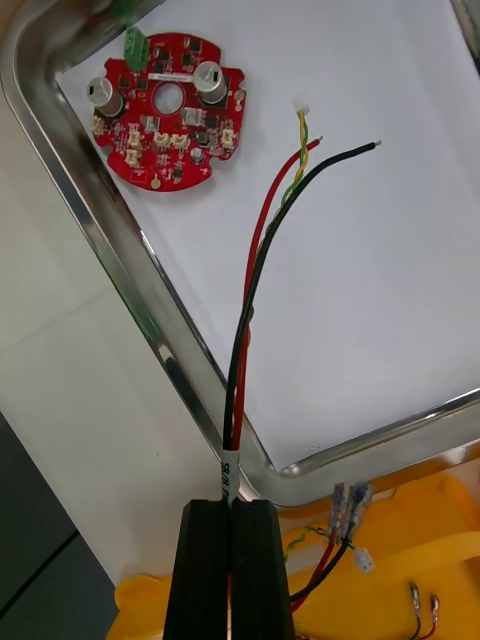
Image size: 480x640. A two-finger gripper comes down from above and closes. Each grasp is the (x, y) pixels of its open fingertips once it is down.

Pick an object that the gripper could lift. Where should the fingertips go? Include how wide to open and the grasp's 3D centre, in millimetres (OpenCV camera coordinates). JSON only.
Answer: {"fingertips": [[247, 339], [277, 199]], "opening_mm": 57, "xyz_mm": [12, -19, 157]}

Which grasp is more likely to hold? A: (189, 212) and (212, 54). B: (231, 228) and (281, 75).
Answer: A

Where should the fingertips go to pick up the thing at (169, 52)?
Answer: [[98, 66], [165, 206]]

